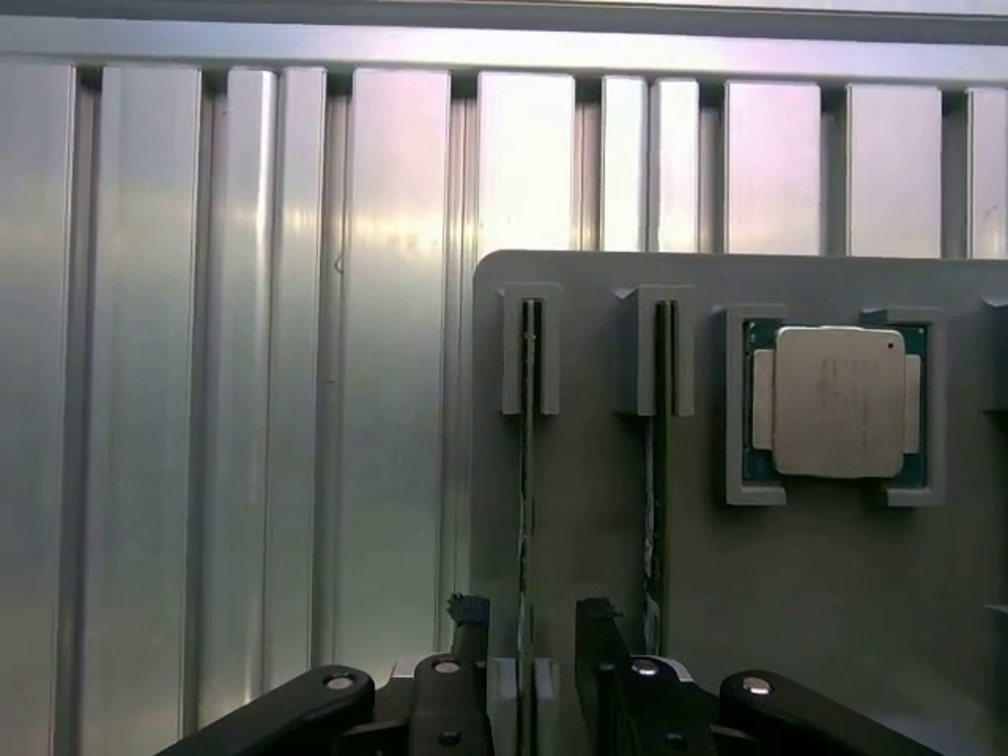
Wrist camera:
<question>Give me the width of the square silver processor chip, please. (Unit: cm) Answer in JSON.</question>
<answer>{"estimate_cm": 3.8}</answer>
<question>How far from the camera would you say the square silver processor chip is, in cm? Answer in JSON.</question>
<answer>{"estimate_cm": 17.6}</answer>
